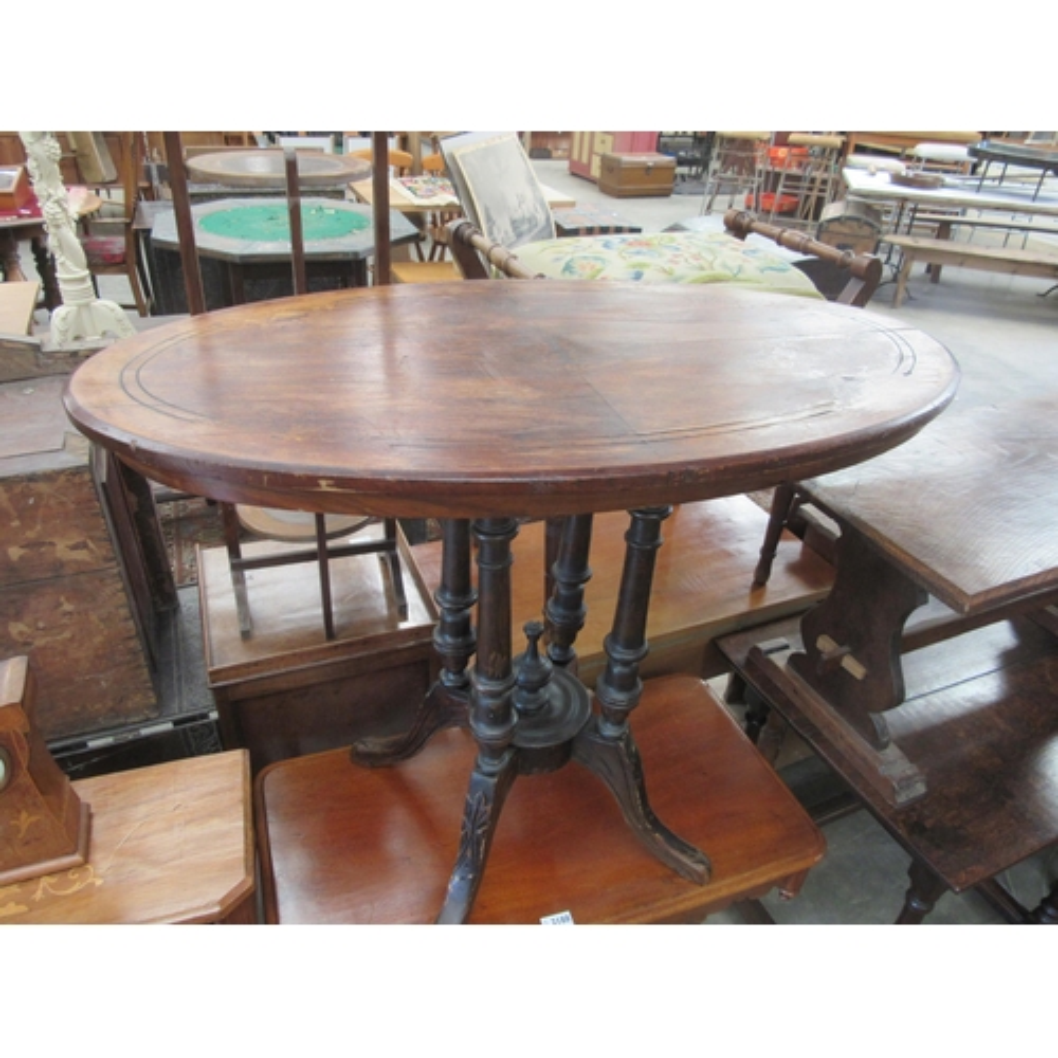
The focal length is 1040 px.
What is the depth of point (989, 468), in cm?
125.0
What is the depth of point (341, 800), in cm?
118.5
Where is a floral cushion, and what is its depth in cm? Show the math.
Position in the image: (667, 261)
Edges: (519, 250), (811, 282)
Size in pixels = sqrt((811 - 519)^2 + (282 - 250)^2) = 294 px
Physical size ≈ 48.0 cm
Depth = focal length * physical size / size in pixels = 1040 * 48.0 / 294 = 169.8 cm
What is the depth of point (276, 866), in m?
1.110
